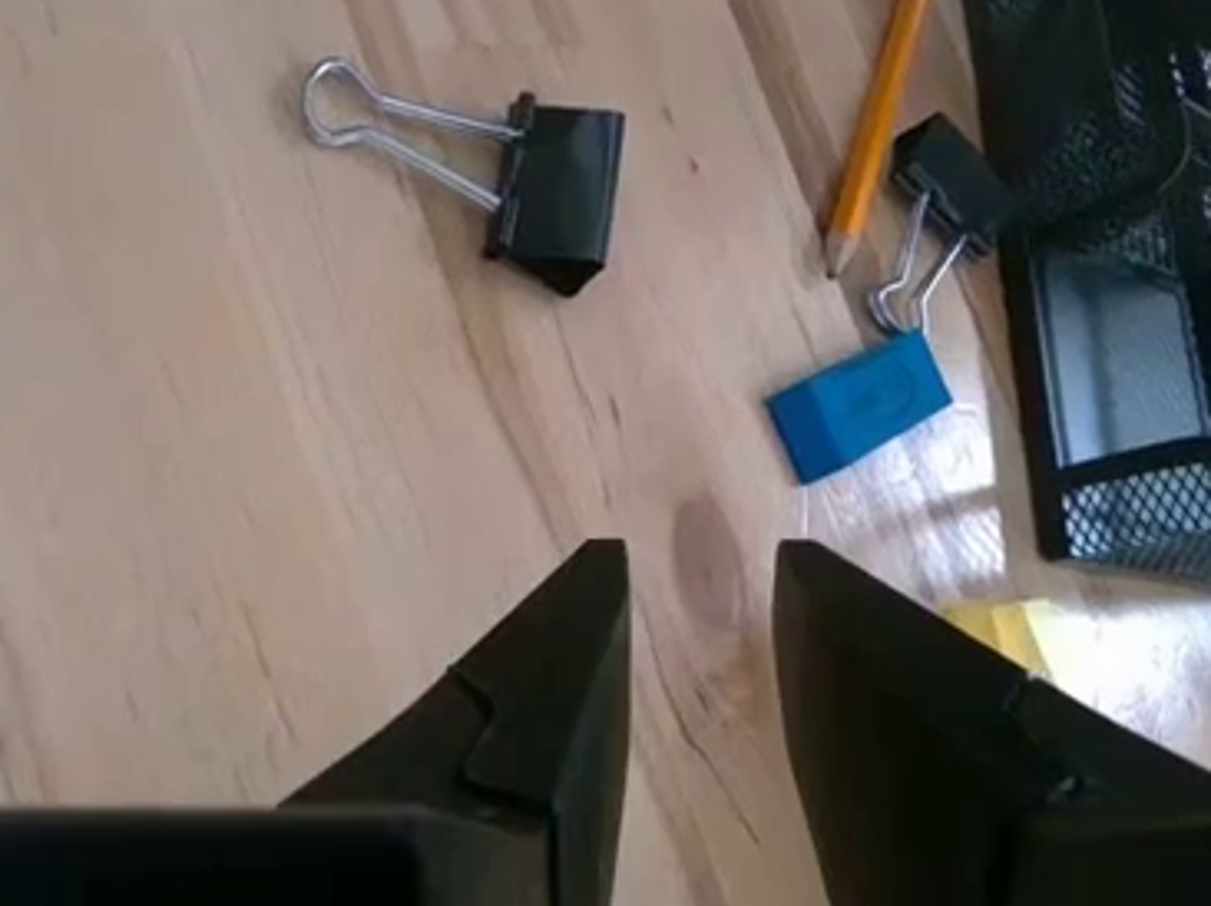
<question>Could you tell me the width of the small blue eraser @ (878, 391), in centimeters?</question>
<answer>Best guess: 1.8 cm.</answer>
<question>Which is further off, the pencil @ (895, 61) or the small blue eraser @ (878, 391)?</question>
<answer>That's the pencil.</answer>
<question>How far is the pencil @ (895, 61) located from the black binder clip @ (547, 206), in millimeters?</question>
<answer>About 130 mm apart.</answer>
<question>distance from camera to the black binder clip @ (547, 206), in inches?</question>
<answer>Approximately 7.4 in.</answer>
